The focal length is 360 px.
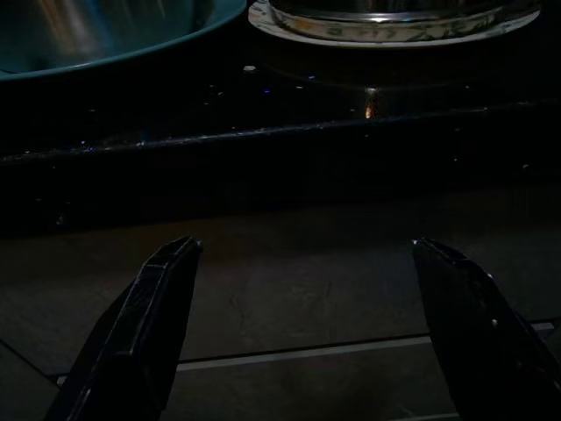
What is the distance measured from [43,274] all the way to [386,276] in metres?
0.229

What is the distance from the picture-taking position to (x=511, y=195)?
0.211 meters

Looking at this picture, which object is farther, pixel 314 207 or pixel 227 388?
pixel 227 388

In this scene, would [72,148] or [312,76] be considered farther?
[312,76]

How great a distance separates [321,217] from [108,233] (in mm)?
126

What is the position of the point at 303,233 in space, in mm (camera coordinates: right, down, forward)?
(13, 16, 222)

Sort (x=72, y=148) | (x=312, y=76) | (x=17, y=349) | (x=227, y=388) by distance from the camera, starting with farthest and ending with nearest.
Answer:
(x=227, y=388), (x=17, y=349), (x=312, y=76), (x=72, y=148)

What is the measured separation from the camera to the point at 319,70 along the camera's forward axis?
0.707ft

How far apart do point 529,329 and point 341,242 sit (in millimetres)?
160

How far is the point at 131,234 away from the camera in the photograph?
0.211 m

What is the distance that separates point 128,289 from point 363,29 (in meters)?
0.189

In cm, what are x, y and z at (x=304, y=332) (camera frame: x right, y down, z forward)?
(1.7, 10.3, 29.4)

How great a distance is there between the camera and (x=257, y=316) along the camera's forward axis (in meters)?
0.276

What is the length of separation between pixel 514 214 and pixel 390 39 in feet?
0.433

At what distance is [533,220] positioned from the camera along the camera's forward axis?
0.741ft

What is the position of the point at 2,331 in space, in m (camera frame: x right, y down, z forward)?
(-0.208, 0.091, 0.262)

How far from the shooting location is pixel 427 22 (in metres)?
0.197

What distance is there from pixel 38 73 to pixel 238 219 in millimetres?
127

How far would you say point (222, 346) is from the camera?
300mm

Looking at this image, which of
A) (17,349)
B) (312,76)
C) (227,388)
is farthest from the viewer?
(227,388)

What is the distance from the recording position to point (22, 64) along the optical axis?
0.212 meters

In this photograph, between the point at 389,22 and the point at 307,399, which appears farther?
the point at 307,399

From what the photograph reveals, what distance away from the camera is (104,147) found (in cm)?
17.1
